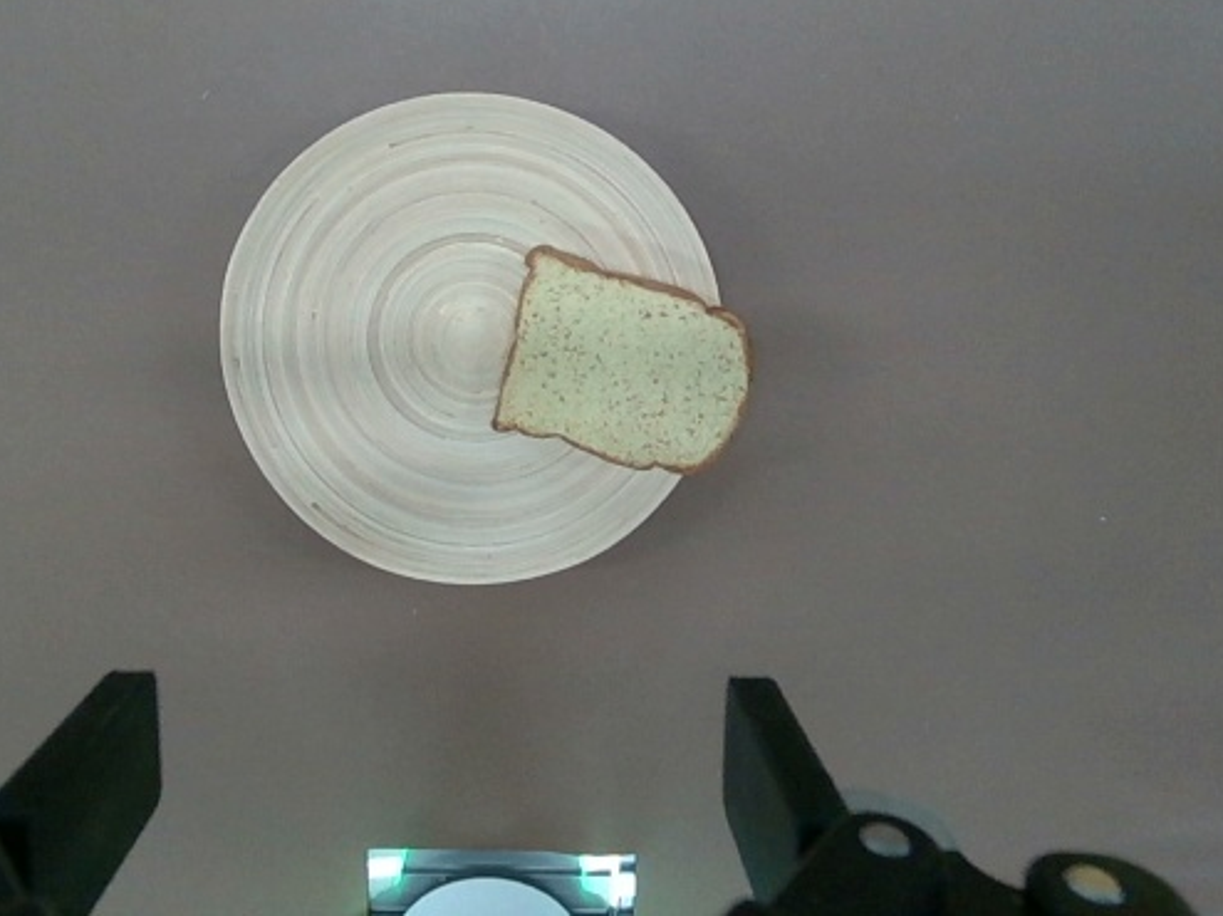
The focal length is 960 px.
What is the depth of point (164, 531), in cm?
64.0
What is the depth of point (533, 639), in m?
0.65
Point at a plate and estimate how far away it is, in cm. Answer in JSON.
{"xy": [377, 271], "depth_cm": 58.3}
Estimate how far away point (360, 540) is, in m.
0.60
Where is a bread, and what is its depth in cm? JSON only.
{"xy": [630, 370], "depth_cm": 55.8}
